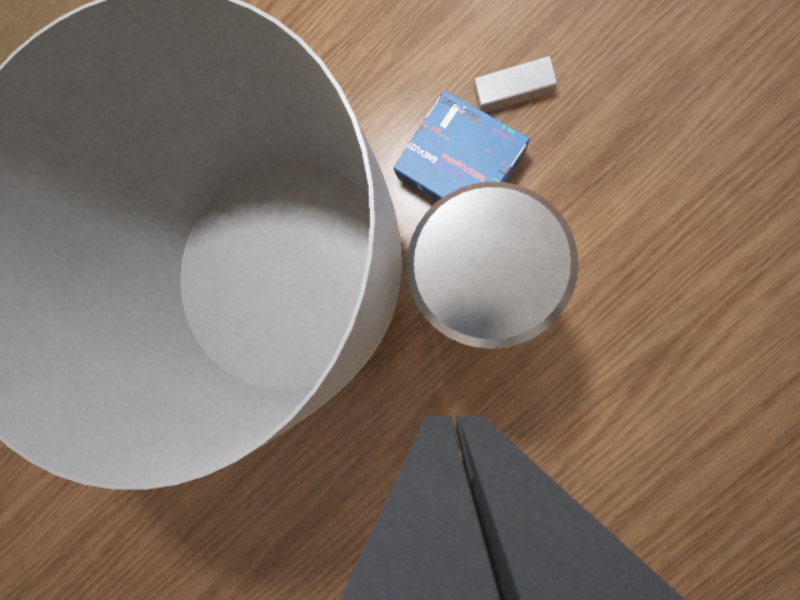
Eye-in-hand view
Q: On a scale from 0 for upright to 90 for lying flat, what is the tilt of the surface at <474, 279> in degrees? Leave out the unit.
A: 90
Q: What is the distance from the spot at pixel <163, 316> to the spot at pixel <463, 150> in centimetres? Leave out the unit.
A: 24.0
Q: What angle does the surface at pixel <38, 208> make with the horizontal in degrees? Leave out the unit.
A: 87
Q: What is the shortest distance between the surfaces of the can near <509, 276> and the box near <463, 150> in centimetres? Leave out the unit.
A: 0.6
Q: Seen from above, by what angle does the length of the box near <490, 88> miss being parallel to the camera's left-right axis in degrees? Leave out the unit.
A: 12
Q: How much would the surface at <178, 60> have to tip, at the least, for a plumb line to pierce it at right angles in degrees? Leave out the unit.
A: 88
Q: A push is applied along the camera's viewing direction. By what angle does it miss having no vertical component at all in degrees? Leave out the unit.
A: 80
